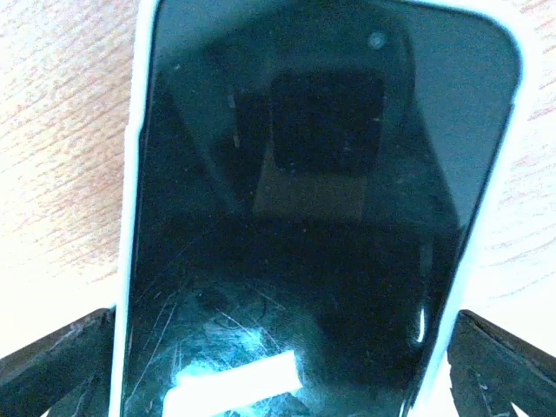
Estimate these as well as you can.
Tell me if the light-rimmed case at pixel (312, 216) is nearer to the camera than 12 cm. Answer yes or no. yes
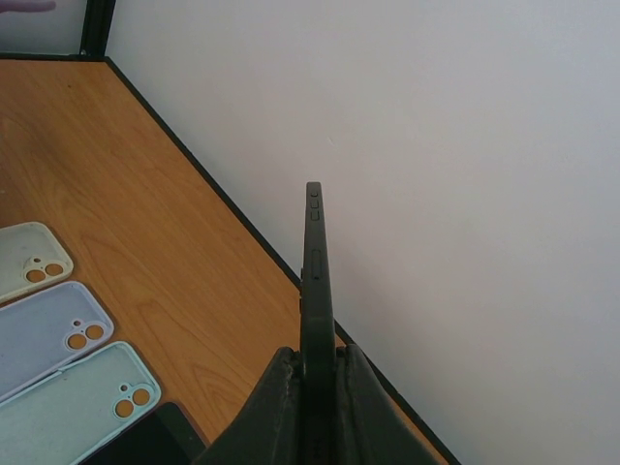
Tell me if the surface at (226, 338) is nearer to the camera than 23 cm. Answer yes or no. no
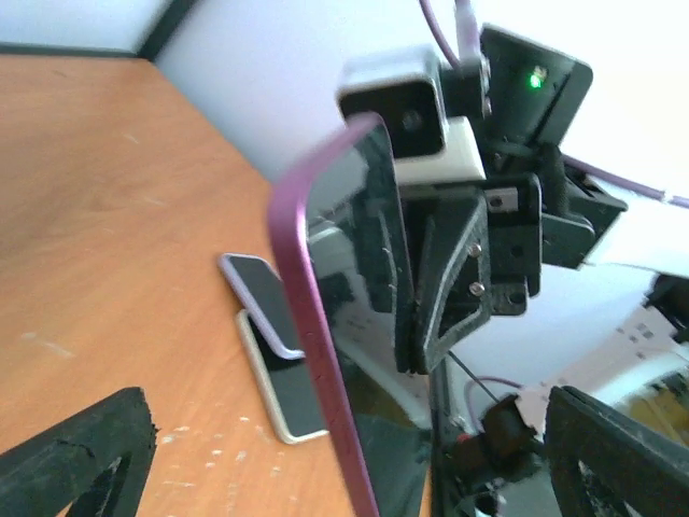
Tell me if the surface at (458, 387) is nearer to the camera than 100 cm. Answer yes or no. yes
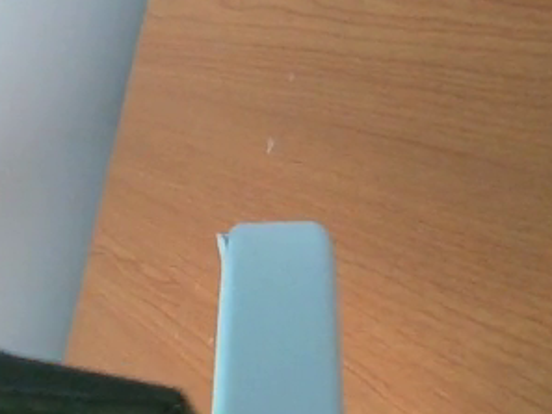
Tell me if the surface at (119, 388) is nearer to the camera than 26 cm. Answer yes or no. yes
